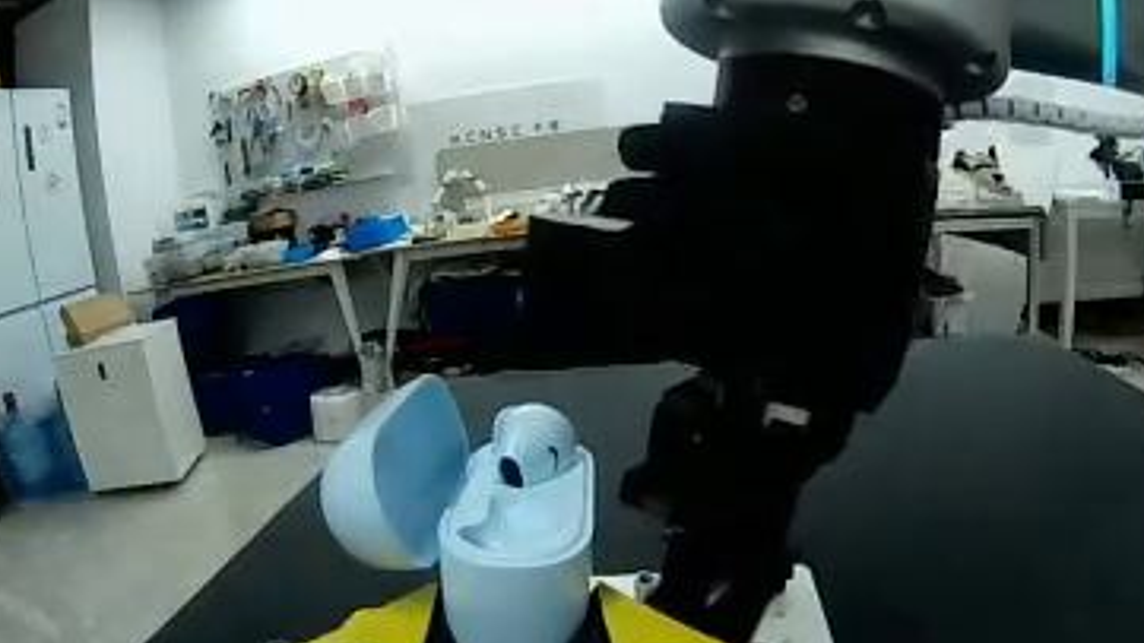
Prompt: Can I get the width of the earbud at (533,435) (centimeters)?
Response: 1.4 centimeters

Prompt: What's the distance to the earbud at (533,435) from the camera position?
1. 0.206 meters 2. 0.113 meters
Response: 2.

